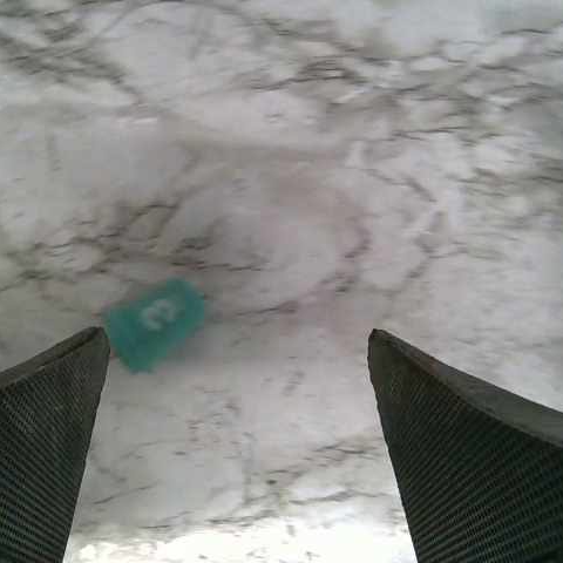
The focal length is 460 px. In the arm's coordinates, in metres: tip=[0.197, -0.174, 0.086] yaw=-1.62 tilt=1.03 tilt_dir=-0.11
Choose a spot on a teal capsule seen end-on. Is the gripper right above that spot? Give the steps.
Teal capsule seen end-on: pixel (154, 323)
Going straight down, the gripper lands at: (212, 344)
Error right in the image ≈ -0.026 m
Error up in the image ≈ 0.009 m
Image right, in the arm's axes = (cos(yaw), sin(yaw)) = (cos(-1.62), sin(-1.62)) = (-0.049, -0.999)
Image up, in the arm's axes = (-sin(yaw), cos(yaw)) = (0.999, -0.049)
Move = error right × image right + error up × image up = -0.026 × (-0.049, -0.999) + 0.009 × (0.999, -0.049) = (0.010, 0.026) m
New position = tip + move = (0.197, -0.174) + (0.010, 0.026) = (0.207, -0.148) m
Distance to move = √(0.010² + 0.026²) = 0.028 m
Lined up (within 0.02 m)? 0.028 ≥ 0.02, so no
